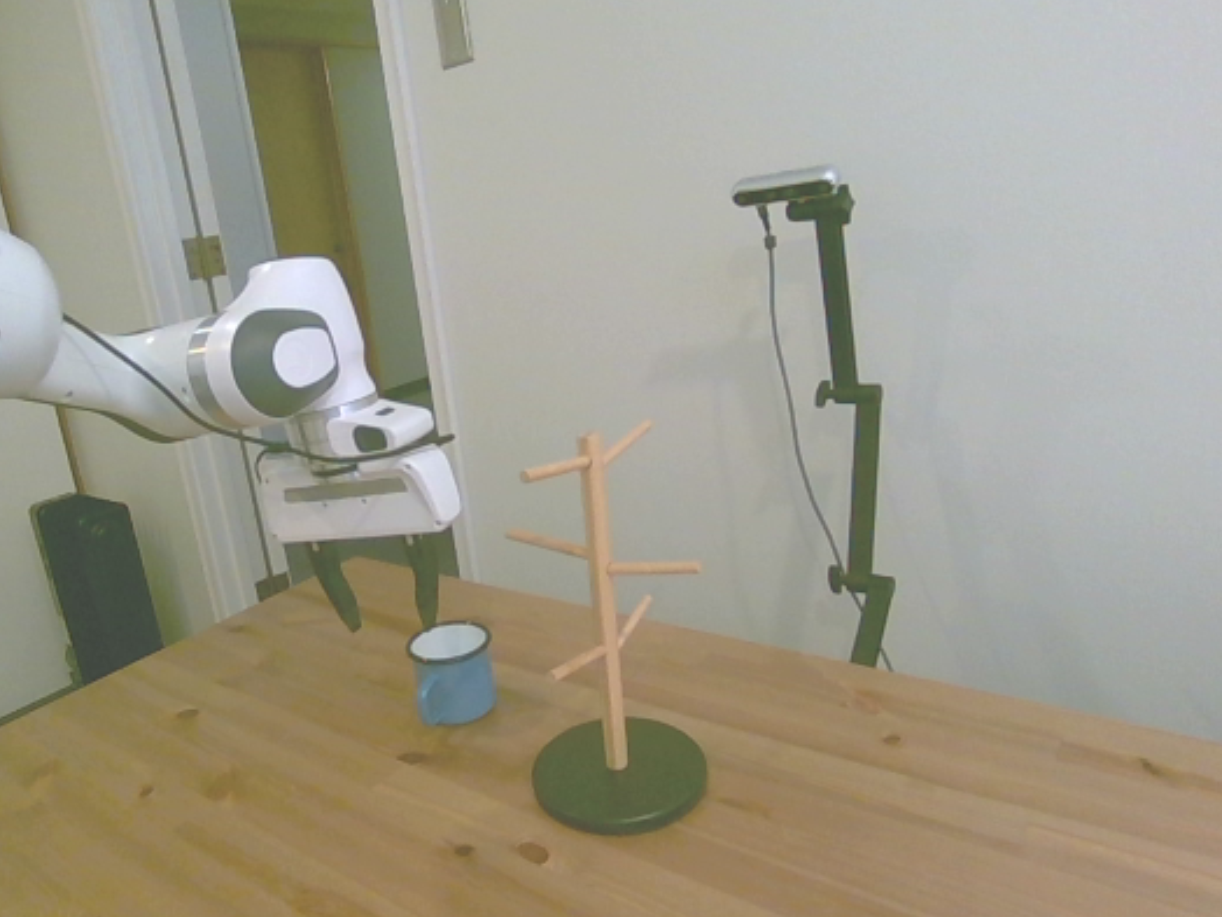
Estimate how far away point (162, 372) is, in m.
0.725
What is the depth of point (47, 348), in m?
0.549
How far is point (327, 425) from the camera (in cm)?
78.7
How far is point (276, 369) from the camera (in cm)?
70.0
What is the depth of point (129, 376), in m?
0.733
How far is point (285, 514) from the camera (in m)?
0.869
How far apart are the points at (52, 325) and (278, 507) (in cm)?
35.2
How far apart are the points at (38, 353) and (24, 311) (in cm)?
2.8
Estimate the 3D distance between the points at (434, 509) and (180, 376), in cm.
23.2
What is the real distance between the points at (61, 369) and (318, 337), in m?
0.189
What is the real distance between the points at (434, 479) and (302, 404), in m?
0.131
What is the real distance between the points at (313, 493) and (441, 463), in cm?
13.4
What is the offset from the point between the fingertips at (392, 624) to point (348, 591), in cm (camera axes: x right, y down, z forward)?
-4.4, -3.0, 1.0
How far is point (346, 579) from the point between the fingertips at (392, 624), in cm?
6.2
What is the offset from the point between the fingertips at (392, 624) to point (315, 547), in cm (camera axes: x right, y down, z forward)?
-7.3, -7.3, -0.1
